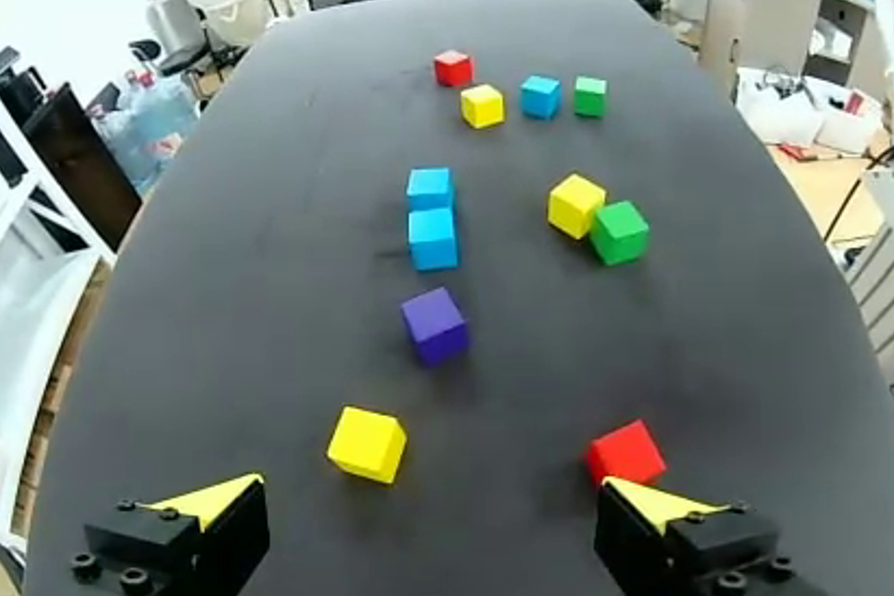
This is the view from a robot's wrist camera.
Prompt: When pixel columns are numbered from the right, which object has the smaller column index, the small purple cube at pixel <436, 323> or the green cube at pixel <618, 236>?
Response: The green cube

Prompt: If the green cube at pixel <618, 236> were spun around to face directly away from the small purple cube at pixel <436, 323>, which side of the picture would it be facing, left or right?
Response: Right

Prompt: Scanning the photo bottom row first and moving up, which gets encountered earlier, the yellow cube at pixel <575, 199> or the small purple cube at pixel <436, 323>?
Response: The small purple cube

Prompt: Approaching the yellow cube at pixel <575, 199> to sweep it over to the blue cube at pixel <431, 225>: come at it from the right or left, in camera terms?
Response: Right

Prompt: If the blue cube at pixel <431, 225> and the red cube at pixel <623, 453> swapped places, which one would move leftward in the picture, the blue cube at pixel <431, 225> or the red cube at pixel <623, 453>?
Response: The red cube

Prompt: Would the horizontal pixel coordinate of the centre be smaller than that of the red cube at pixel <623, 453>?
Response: Yes

